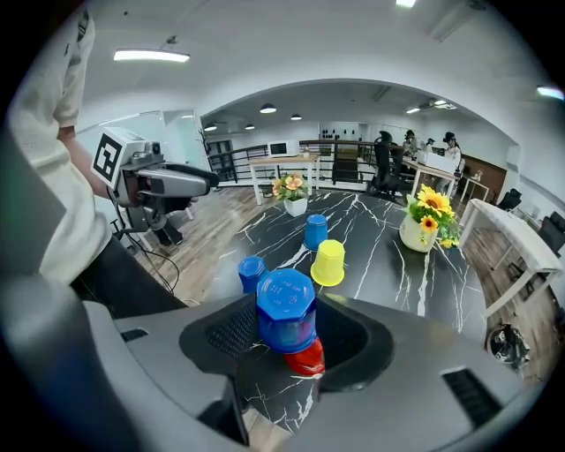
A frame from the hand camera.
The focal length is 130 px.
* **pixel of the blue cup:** 287,305
